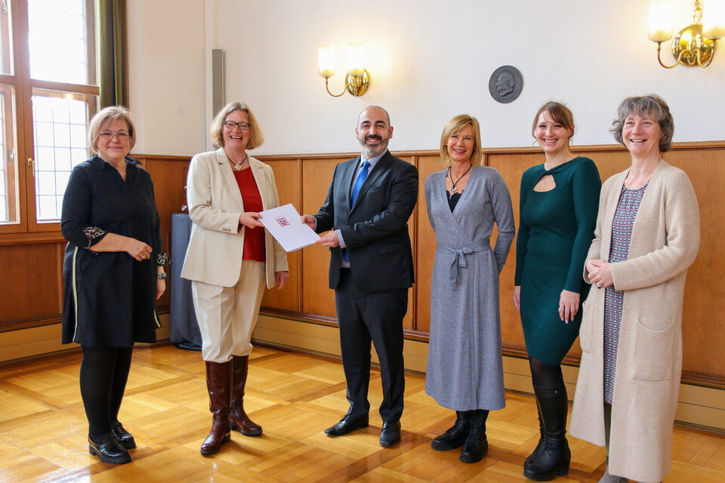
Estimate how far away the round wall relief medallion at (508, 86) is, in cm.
420.3
